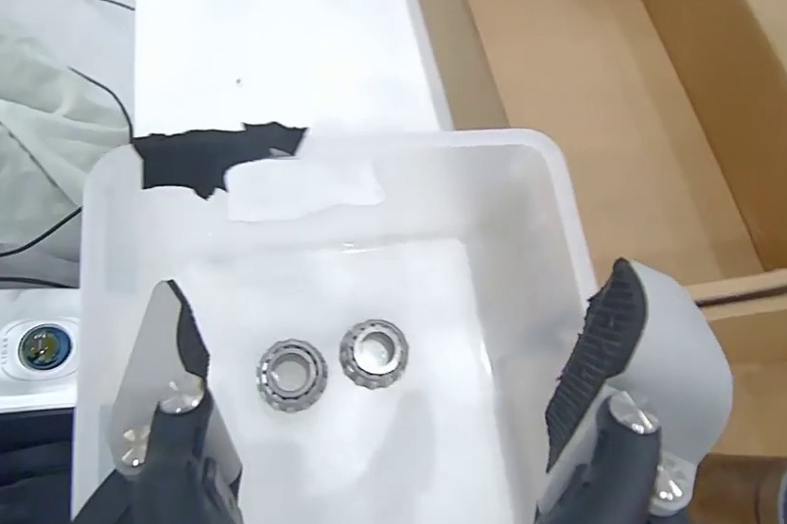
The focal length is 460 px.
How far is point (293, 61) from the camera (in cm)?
31.8
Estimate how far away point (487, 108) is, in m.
0.25
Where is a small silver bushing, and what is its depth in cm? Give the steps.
Pixel: (376, 345)
Opposite edges: (373, 320), (373, 388)
Size in pixels = 388 - 320 = 68 px
Actual size ≈ 3.7 cm
Depth = focal length × actual size / size in pixels = 460 × 3.7 / 68 = 25.0 cm
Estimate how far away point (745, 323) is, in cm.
22.4
